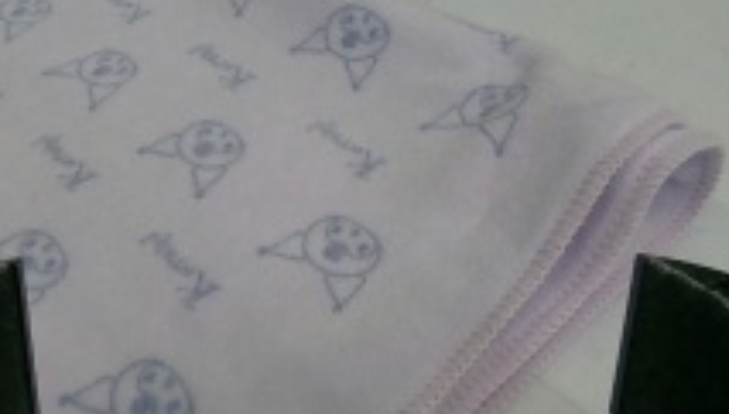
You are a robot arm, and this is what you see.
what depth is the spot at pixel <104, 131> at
About 211 millimeters.
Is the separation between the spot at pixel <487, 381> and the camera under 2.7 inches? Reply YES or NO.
NO.
